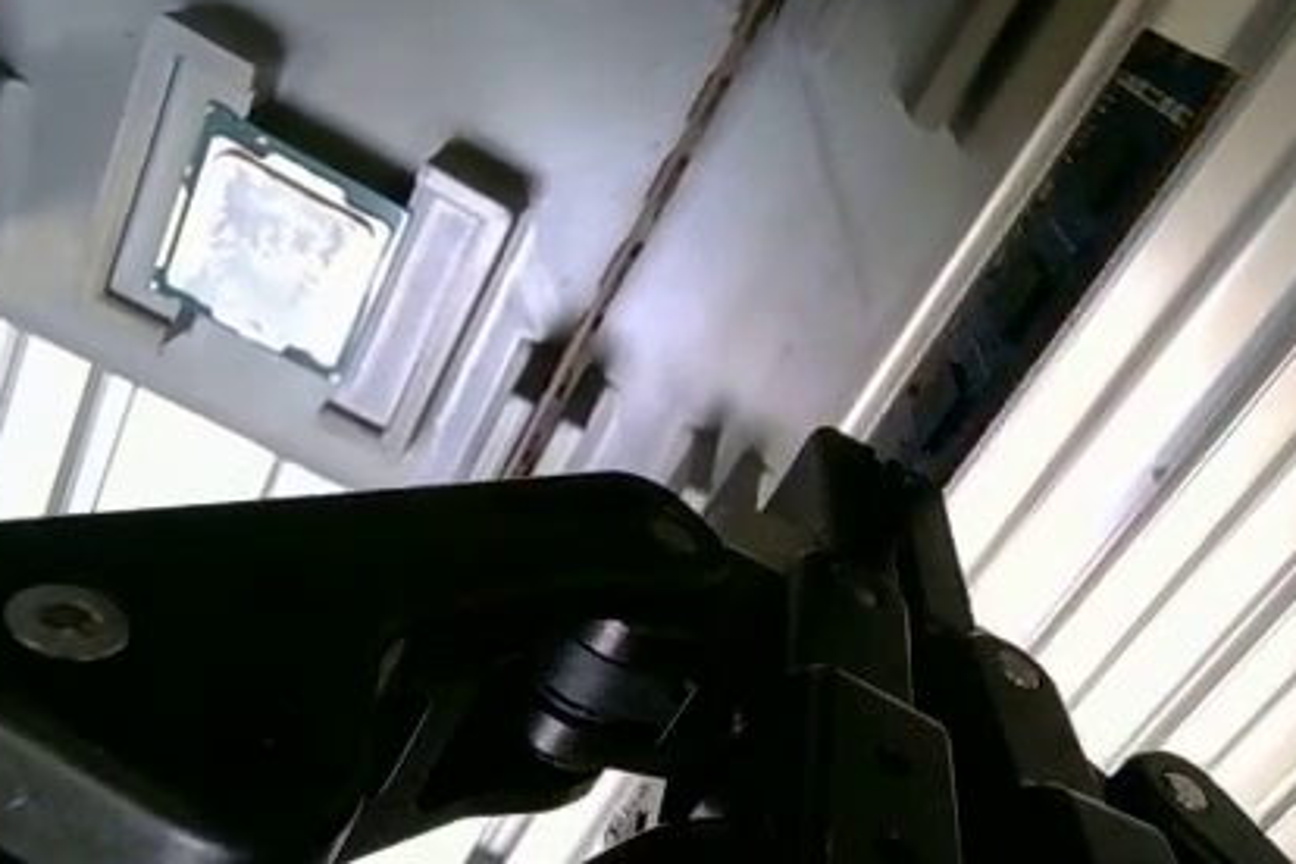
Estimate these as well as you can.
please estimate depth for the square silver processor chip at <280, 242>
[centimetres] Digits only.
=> 21.9
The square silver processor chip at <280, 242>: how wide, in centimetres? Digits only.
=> 3.6
